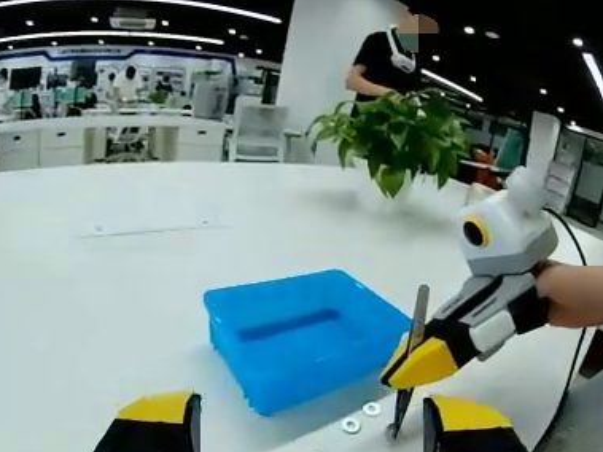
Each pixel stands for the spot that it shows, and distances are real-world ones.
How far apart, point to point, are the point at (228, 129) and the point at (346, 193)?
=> Approximately 2.26 m
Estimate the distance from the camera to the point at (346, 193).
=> Approximately 0.99 m
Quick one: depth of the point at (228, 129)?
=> Approximately 2.95 m
